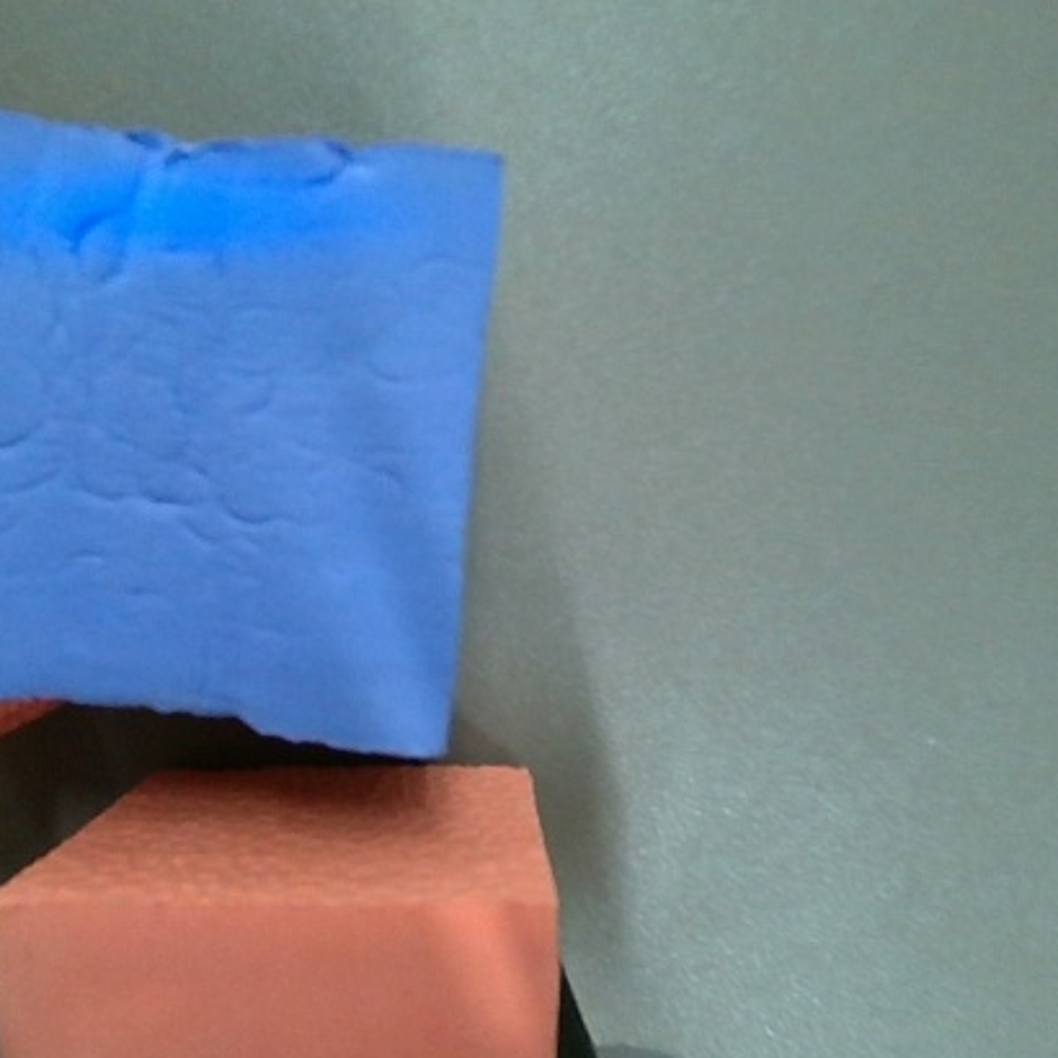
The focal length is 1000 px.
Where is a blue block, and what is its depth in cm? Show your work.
Position in the image: (184, 416)
Endpoints: (156, 708), (210, 143)
Size in the image = sqrt((210 - 156)**2 + (708 - 143)**2) = 568 px
Real size ~ 5.9 cm
Distance = focal length * real size / size in the image = 1000 * 5.9 / 568 = 10.4 cm
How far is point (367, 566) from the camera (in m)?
0.102
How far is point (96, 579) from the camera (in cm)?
10.5
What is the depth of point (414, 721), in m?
0.104
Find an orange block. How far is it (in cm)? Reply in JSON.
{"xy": [277, 984], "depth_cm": 10.0}
